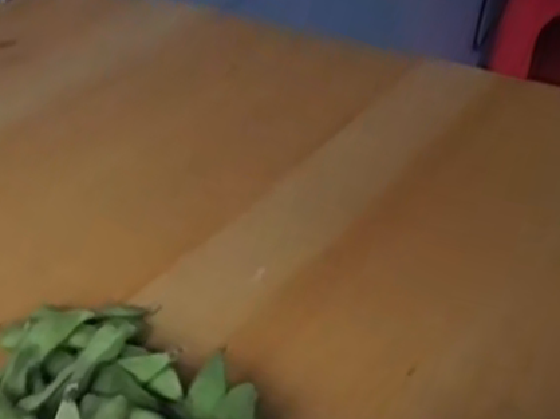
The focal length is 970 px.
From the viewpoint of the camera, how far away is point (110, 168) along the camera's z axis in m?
0.52

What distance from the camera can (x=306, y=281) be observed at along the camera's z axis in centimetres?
40.2

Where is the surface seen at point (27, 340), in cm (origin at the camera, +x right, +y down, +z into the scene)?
(-9.1, 4.7, 34.4)

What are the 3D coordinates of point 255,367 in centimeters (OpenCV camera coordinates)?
(-1.0, 6.0, 36.9)

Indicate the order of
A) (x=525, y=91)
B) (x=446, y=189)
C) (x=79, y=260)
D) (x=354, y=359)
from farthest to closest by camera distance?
(x=525, y=91)
(x=446, y=189)
(x=79, y=260)
(x=354, y=359)

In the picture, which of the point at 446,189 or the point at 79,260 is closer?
the point at 79,260

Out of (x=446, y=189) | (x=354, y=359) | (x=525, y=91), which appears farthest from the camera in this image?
(x=525, y=91)

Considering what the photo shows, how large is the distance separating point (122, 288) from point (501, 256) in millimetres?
165

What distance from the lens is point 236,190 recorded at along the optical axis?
0.52 metres

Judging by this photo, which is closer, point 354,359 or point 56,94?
point 354,359

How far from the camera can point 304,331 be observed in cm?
37.8

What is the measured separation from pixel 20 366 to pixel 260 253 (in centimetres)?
12.3

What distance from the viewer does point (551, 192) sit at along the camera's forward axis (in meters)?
0.48

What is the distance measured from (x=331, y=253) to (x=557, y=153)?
146 mm

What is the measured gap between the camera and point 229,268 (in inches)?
16.37

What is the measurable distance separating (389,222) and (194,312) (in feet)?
0.37

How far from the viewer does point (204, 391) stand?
0.32 meters

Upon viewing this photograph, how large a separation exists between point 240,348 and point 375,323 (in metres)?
0.05

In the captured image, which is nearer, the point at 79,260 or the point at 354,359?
the point at 354,359

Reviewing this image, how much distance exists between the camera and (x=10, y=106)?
1.795 feet

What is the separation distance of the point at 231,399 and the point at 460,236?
6.51 inches

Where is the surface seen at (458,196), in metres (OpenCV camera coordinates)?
(0.087, -0.006, 0.480)

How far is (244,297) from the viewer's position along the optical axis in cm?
39.5
